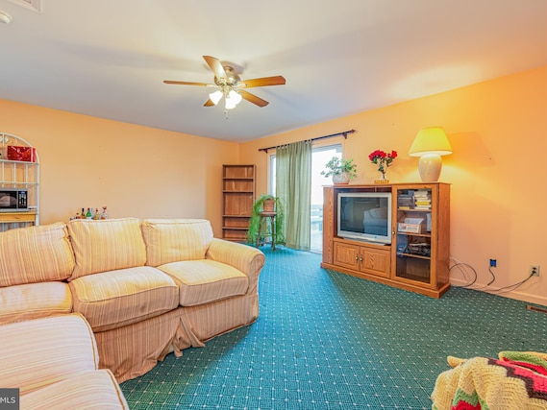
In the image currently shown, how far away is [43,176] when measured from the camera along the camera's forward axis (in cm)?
362

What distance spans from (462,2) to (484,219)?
7.32 feet

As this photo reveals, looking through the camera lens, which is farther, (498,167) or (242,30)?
(498,167)

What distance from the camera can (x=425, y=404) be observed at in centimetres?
136

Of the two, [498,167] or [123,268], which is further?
[498,167]

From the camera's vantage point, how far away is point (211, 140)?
5.61 m

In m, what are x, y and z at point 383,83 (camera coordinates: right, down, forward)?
(1.23, -1.39, 2.94)

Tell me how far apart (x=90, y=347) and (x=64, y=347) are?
0.32 ft

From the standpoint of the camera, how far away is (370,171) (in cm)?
386

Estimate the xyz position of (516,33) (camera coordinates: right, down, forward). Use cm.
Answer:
(191, -136, 210)

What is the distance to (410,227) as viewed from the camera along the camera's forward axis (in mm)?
3045

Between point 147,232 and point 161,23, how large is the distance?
66.7 inches

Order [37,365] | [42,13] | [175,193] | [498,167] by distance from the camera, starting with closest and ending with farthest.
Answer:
[37,365], [42,13], [498,167], [175,193]

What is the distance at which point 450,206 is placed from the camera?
318 centimetres

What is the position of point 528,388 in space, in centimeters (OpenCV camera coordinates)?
(44, 32, 46)

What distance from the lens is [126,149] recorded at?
174 inches

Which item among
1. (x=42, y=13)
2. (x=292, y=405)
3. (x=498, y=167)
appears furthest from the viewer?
(x=498, y=167)

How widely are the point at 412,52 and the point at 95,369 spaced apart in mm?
3139

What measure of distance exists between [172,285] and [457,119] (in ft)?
11.6

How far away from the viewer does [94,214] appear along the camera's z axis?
4.05 meters

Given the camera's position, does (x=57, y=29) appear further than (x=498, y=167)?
No

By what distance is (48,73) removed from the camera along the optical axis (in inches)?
102

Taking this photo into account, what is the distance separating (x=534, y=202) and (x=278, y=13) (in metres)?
3.07
